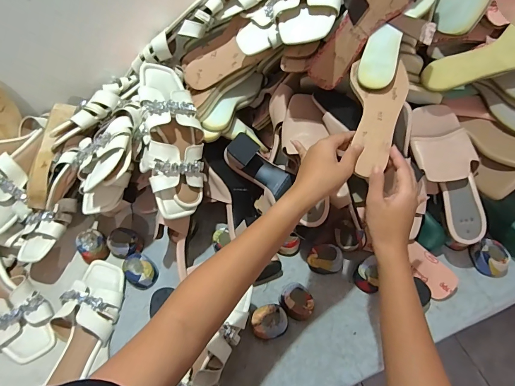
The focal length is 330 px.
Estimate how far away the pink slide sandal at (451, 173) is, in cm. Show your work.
Opposite edges: (420, 107), (482, 238)
Real span: about 25.2 cm
Apparent span = sqrt((482 - 420)^2 + (238 - 107)^2) = 145 px
Depth = focal length * real span / apparent span = 330 * 25.2 / 145 = 57.4 cm
